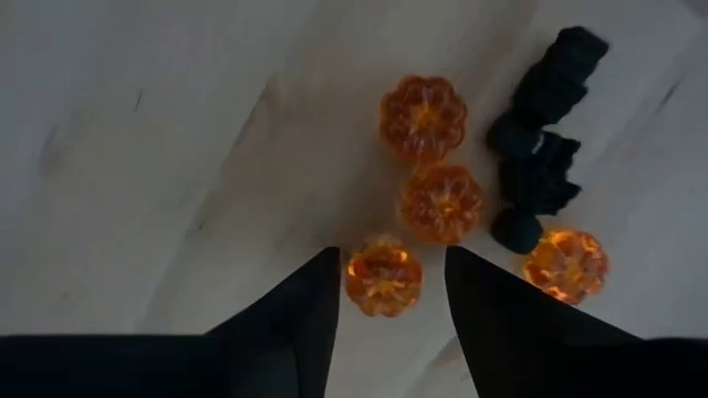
How far must the arm move sideways so the gripper is aligned with the orange pumpkin at column 382, row 278 (metres)?
0.004 m to the left
